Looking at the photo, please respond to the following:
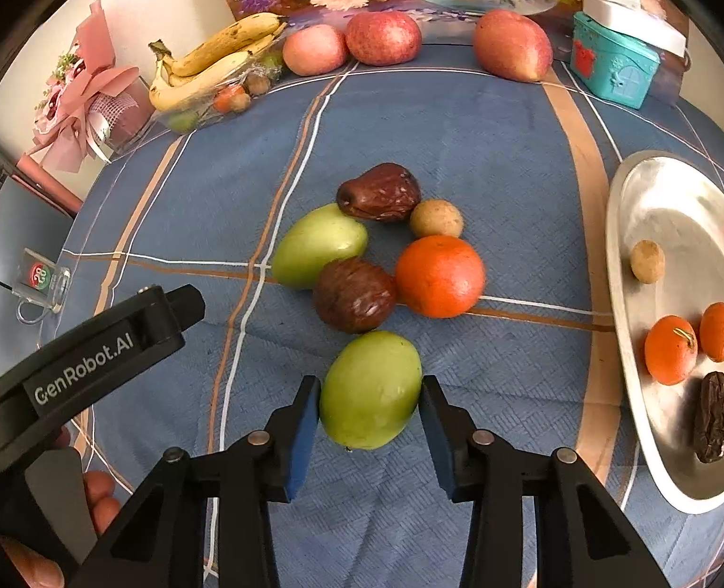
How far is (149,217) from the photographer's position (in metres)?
0.245

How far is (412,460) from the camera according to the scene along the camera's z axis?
0.117 meters

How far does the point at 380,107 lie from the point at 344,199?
0.440ft

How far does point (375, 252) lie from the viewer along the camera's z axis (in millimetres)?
157

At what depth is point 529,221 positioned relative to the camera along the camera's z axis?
13.9cm

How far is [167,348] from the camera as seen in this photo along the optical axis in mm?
75

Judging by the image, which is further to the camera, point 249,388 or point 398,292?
point 249,388

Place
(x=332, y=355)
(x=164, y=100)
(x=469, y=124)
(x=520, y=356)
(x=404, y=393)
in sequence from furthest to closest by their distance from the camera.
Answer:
(x=164, y=100), (x=469, y=124), (x=332, y=355), (x=520, y=356), (x=404, y=393)

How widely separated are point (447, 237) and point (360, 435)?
89 mm

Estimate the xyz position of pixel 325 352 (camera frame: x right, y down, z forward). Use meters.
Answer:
(-0.019, 0.030, 0.146)

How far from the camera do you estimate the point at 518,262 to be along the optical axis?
13.5 centimetres

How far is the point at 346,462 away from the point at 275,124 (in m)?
0.272

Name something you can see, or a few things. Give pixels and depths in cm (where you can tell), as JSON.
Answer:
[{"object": "metal tray", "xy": [661, 197]}, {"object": "bench", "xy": [463, 126], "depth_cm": 17.0}]

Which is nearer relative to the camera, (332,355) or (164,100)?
(332,355)

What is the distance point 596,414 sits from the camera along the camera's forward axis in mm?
98

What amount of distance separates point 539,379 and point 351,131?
0.205 m

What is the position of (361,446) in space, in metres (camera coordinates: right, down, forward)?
(0.000, 0.059, 0.102)

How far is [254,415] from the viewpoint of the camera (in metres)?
0.144
